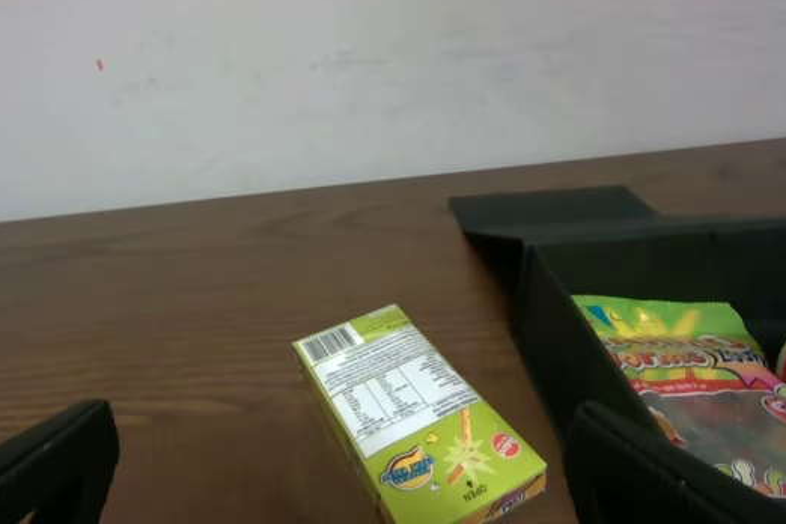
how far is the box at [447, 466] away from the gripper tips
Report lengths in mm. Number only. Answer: 172
